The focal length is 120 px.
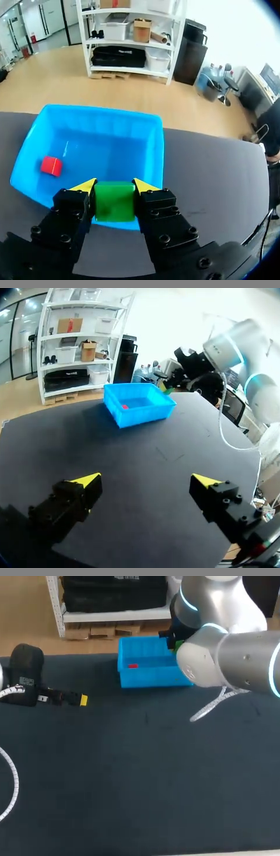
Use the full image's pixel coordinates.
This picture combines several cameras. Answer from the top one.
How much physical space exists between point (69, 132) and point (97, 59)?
4.971ft

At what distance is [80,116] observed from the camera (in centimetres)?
20.4

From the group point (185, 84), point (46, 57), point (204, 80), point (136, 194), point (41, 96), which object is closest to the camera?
point (136, 194)

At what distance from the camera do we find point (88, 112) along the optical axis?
7.74 inches

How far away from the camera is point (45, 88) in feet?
4.216

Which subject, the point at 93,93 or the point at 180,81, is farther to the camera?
the point at 180,81

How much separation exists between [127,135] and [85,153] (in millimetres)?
90

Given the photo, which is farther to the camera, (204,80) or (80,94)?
(204,80)

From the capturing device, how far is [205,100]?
1.550 m

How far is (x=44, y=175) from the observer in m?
0.184

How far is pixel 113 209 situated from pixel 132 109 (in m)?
1.228

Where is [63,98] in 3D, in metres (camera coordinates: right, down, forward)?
(-0.903, -0.502, 1.227)

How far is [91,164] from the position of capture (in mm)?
216

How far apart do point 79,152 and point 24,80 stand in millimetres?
2558

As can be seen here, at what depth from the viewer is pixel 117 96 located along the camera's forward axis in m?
1.328

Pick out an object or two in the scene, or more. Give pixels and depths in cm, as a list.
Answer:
- red cube (50, 166): 16.9 cm
- green cube (114, 200): 8.8 cm

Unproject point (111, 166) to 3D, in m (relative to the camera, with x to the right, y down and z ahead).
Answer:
(-0.052, 0.050, 0.221)

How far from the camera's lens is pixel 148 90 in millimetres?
1448
